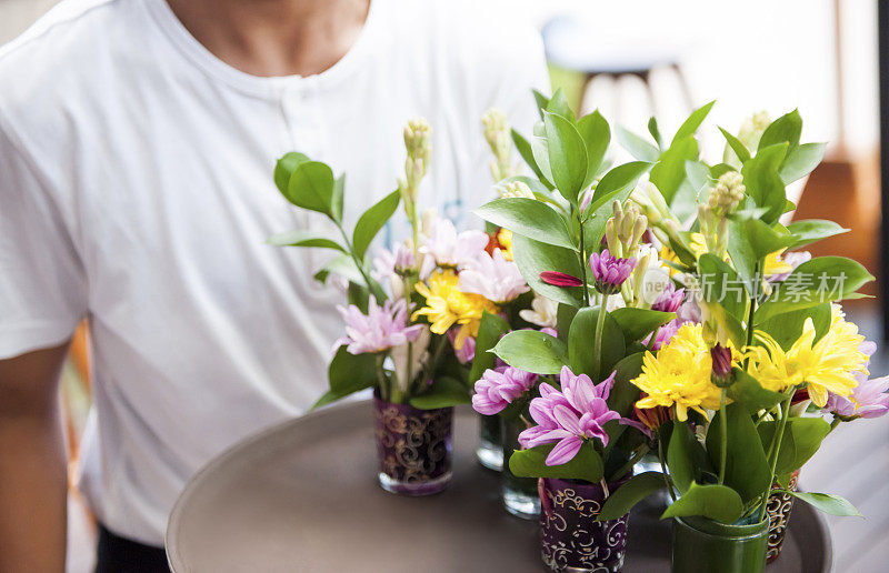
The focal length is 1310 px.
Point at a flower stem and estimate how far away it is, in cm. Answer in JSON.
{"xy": [776, 450], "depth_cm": 71.7}
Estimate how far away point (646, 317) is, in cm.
73.9
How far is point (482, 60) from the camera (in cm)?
116.4
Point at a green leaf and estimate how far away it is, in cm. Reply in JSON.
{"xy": [815, 285], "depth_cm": 69.5}
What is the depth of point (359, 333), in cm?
83.4
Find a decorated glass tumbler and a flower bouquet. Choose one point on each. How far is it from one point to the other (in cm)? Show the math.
Decorated glass tumbler: at (413, 448), depth ≈ 88.0 cm
Flower bouquet: at (402, 310), depth ≈ 84.2 cm
Offset in the image plane ≈ 9.3 cm
Depth offset = 88.0 - 84.2 = 3.8 cm
Straight-line distance = sqrt(offset in the image plane^2 + depth offset^2) = sqrt(9.3^2 + 3.8^2) = 10.0 cm
